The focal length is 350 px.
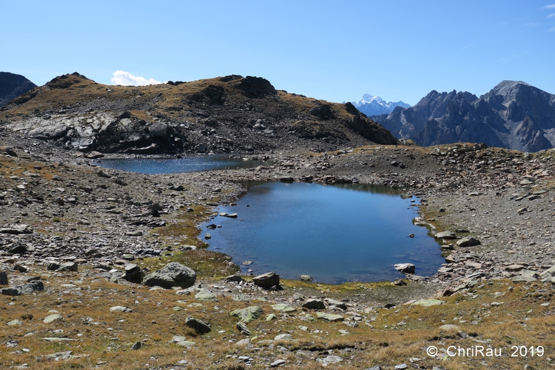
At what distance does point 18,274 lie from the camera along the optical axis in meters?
19.9

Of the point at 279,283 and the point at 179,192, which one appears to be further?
the point at 179,192

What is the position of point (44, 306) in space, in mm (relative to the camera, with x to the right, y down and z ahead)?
(-10979, 5729, 16250)

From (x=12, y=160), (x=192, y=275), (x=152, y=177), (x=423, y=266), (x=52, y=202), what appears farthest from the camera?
(x=152, y=177)

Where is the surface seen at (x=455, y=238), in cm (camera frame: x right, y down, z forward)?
(1933, 586, 3753)

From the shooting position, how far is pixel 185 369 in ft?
39.9

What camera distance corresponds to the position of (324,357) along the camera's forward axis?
13.2 m

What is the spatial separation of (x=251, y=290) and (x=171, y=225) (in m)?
19.0

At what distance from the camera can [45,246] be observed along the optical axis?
2620 cm

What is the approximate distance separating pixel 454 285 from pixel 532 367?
43.2ft

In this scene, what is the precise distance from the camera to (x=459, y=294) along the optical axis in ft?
69.7

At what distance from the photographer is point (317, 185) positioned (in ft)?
253

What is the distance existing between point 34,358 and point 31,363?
0.41 m

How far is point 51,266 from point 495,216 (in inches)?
1769

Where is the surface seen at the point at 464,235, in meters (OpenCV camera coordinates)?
(20.42, 5.55, 37.69)

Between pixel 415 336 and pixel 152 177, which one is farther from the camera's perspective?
pixel 152 177

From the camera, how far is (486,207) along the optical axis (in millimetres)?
45781

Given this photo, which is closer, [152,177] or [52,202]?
[52,202]

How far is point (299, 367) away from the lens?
1227 centimetres

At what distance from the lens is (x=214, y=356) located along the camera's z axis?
13203mm

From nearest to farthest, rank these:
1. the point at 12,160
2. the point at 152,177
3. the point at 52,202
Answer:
1. the point at 52,202
2. the point at 12,160
3. the point at 152,177

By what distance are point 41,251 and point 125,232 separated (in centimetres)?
1010

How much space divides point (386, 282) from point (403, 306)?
6.04 m
